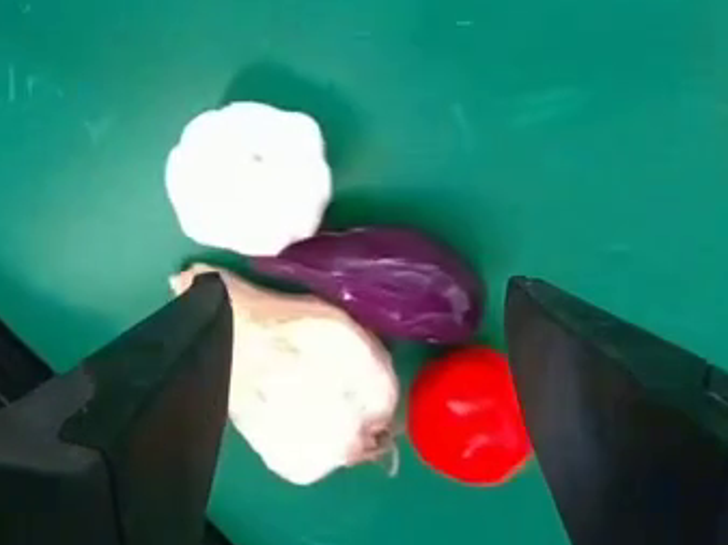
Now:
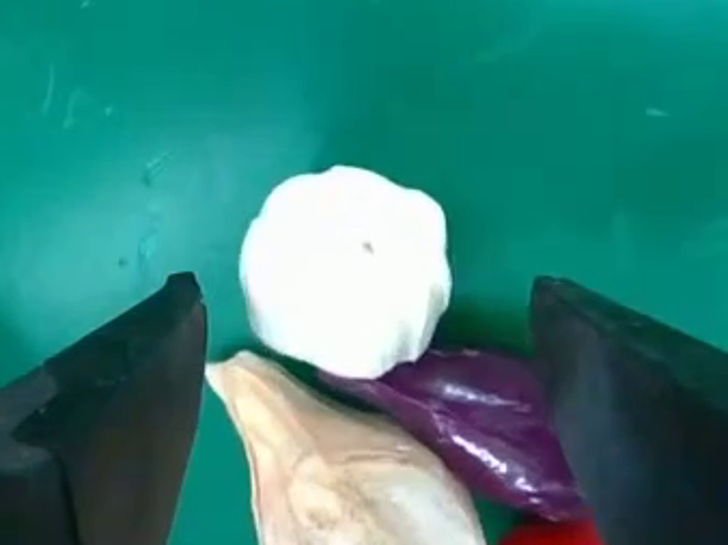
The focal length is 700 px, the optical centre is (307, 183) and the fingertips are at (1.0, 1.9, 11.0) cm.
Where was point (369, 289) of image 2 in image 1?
[266, 189]
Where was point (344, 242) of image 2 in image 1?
[243, 158]
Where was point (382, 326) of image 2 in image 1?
[279, 214]
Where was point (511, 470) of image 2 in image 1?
[399, 311]
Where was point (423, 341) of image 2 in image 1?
[314, 223]
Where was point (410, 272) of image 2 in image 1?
[298, 174]
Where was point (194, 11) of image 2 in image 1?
[108, 0]
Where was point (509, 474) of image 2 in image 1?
[398, 314]
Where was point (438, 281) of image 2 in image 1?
[322, 178]
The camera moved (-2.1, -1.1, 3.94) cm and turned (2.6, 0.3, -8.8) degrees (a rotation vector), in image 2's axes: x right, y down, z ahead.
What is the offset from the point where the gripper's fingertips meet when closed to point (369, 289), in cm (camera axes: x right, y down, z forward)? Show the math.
Same point in image 1: (266, 189)
Lens distortion: small
With the camera's turn undone = (266, 189) rotated by (-2.6, -0.3, 8.8) degrees = (259, 214)
Shift in x = 259 - 369 = -110 px
Pixels from centre = 259 - 307 = -48 px
Depth = (focal length * move right - pixels from centre * move ahead) / shift = (700 * (-2.1) - (-48) * 3.94) / (-110) = (-1470 - (-189.12)) / (-110) = -1280.88 / (-110) = 11.6 cm
Right of the camera = (x - centre x) * depth / focal length = (369 - 307) * 11.6 / 700 = 1.0 cm
Down from the camera = (y - centre y) * depth / focal length = (289 - 183) * 11.6 / 700 = 1.8 cm
From the fingertips = (right, down, depth) - fingertips = (1.0, 1.8, 11.6) - (1.0, 1.9, 11.0) = (0.0, -0.1, 0.6) cm
Would the fingertips close on that exact spot? maybe
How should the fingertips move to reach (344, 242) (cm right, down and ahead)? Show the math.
Same point in image 1: (243, 158)
Lens distortion: small
With the camera's turn undone = (243, 158) rotated by (-2.6, -0.3, 8.8) degrees = (242, 180)
Shift in x = 242 - 344 = -102 px
Pixels from centre = 242 - 307 = -65 px
Depth = (focal length * move right - pixels from centre * move ahead) / shift = (700 * (-2.1) - (-65) * 3.94) / (-102) = (-1470 - (-256.1)) / (-102) = -1213.9 / (-102) = 11.9 cm
Right of the camera = (x - centre x) * depth / focal length = (344 - 307) * 11.9 / 700 = 0.6 cm
Down from the camera = (y - centre y) * depth / focal length = (242 - 183) * 11.9 / 700 = 1.0 cm
From the fingertips = (right, down, depth) - fingertips = (0.6, 1.0, 11.9) - (1.0, 1.9, 11.0) = (-0.4, -0.9, 0.9) cm
Would the fingertips close on that exact spot? maybe
